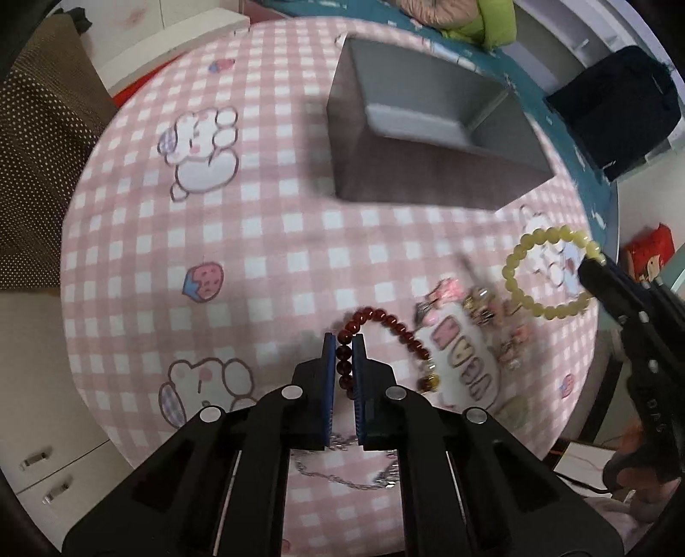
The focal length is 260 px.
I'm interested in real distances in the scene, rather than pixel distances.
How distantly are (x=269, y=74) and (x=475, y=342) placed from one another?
0.270 metres

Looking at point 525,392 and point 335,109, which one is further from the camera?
point 525,392

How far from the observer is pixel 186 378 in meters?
0.121

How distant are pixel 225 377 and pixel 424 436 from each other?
0.110 meters

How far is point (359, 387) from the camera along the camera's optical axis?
0.084 metres

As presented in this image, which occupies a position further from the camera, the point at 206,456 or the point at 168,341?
the point at 168,341

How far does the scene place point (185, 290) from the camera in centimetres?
13.0

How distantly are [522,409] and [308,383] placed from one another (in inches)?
7.76

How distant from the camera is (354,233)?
158 millimetres

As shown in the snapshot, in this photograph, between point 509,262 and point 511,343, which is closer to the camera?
point 509,262

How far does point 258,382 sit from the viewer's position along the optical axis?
130mm

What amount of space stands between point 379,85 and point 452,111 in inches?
2.95

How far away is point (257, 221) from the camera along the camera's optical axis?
0.482 ft

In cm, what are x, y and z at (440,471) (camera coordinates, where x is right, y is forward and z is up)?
(2.3, 4.6, -4.6)

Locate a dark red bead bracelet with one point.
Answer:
[385,324]

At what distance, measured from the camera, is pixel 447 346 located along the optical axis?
158 mm

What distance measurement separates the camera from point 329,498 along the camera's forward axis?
0.122 meters

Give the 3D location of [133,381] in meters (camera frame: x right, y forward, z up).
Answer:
(-0.125, 0.111, -0.063)

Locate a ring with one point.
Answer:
[552,268]
